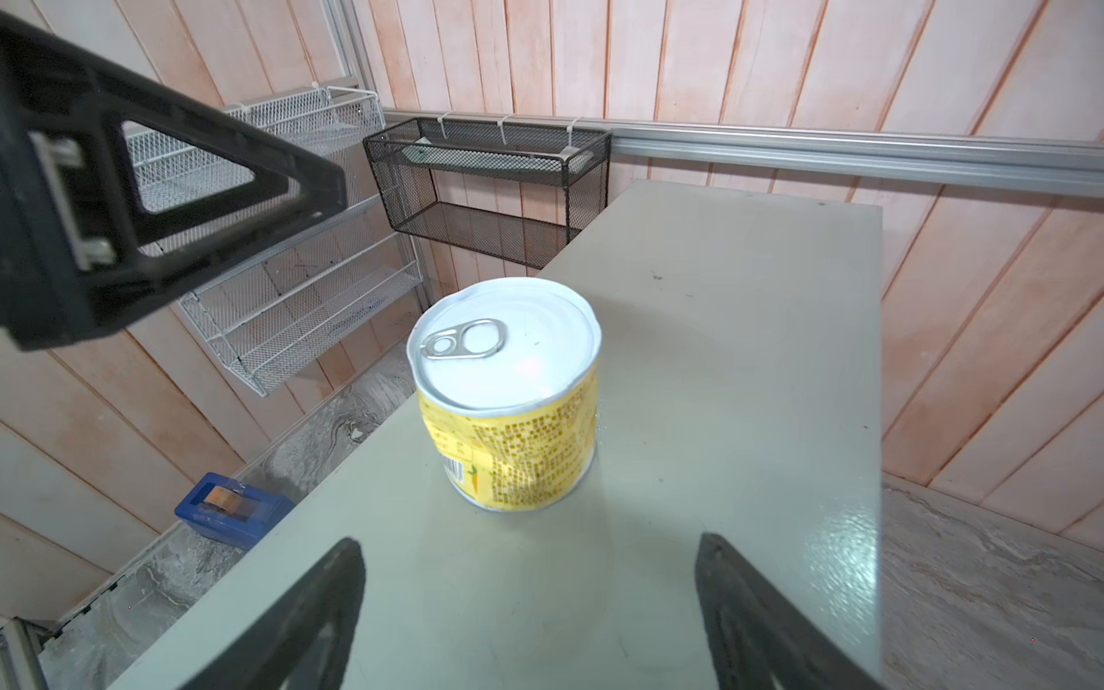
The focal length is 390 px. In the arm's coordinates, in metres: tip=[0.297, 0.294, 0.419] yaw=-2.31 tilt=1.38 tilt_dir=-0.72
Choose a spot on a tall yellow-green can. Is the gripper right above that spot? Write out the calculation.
Tall yellow-green can: pixel (503, 346)
Spot straight below the gripper: (540, 640)
Gap right in the image ~ -0.006 m
Gap up in the image ~ 0.072 m
Image right, in the arm's axes = (cos(yaw), sin(yaw)) = (cos(-2.31), sin(-2.31)) = (-0.674, -0.739)
Image up, in the arm's axes = (-sin(yaw), cos(yaw)) = (0.739, -0.674)
Move = gap right * image right + gap up * image up = -0.006 * (-0.674, -0.739) + 0.072 * (0.739, -0.674) = (0.057, -0.044) m
Target = tip + move = (0.297, 0.294) + (0.057, -0.044) = (0.354, 0.250) m
Distance to move = sqrt(0.057**2 + (-0.044)**2) = 0.072 m
Lined up (within 0.02 m)? 0.072 >= 0.02, so no
